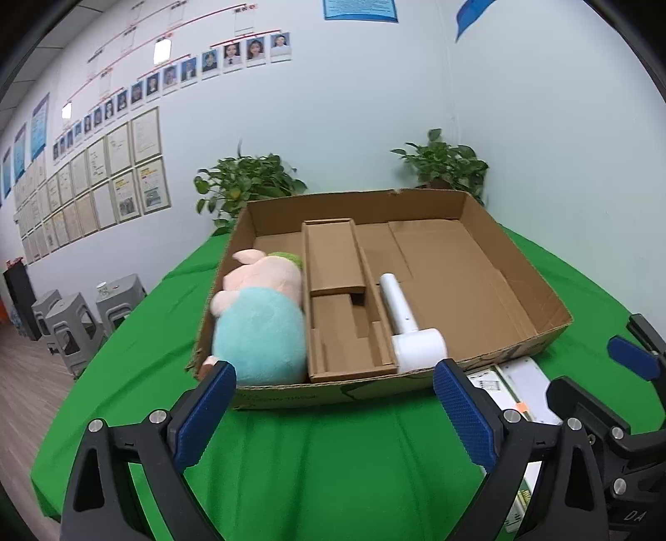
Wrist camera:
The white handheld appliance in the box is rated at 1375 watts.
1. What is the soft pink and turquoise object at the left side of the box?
It is a plush toy.
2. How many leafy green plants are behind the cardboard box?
Two plants
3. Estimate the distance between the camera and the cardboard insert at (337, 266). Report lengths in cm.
34.6 centimetres.
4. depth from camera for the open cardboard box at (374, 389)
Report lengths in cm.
23.3 centimetres.
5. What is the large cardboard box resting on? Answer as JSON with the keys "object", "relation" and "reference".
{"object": "large cardboard box", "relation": "on", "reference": "table with a green cloth"}
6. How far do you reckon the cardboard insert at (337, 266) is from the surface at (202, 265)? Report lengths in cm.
48.6 centimetres.
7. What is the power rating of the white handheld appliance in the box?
1375 watts
